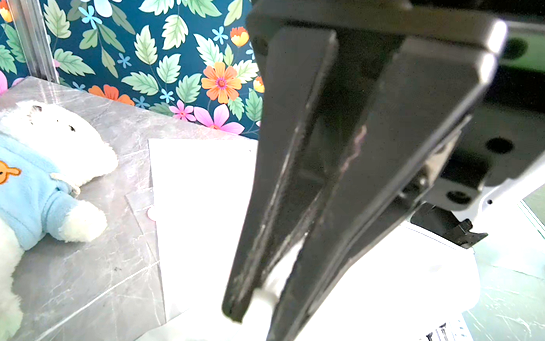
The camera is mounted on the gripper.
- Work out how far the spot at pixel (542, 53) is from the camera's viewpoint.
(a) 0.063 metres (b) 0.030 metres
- a
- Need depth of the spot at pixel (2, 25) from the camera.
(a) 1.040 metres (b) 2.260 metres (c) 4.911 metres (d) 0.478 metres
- d
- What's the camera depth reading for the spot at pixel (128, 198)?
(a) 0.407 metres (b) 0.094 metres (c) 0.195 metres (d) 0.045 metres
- a
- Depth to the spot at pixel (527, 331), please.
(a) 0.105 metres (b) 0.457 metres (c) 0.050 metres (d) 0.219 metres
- b
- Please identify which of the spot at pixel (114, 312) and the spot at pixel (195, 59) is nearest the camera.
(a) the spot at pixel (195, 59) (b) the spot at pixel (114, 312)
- b
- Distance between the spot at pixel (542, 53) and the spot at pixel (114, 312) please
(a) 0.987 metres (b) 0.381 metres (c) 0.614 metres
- b
